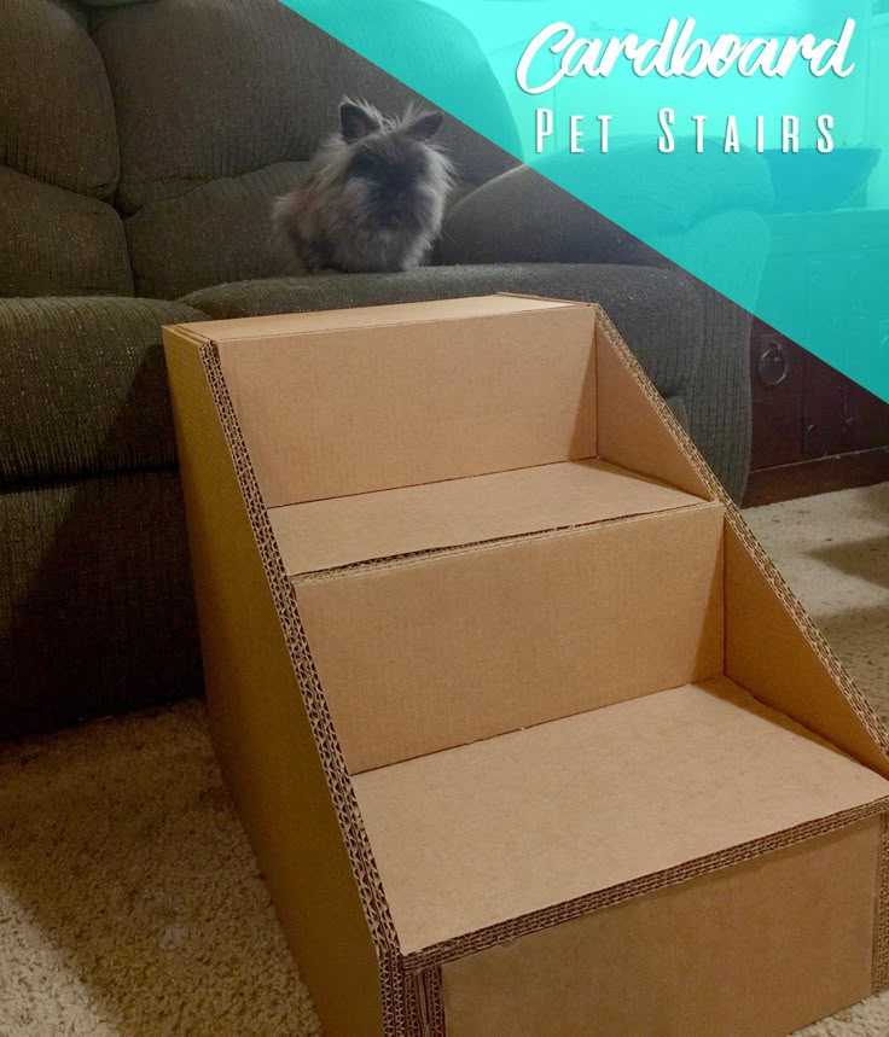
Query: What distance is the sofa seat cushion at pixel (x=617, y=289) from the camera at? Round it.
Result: 1.5 meters.
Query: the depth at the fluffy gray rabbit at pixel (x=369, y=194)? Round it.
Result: 1.6 meters.
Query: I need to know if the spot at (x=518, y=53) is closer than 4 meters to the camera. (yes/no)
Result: Yes.
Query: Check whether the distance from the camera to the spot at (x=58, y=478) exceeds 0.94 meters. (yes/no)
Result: Yes.
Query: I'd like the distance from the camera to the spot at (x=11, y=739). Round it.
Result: 1.4 meters.
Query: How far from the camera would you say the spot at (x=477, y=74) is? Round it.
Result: 2.1 meters.
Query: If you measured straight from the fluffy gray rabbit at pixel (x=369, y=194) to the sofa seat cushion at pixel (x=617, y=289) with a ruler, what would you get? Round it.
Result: 0.3 meters.
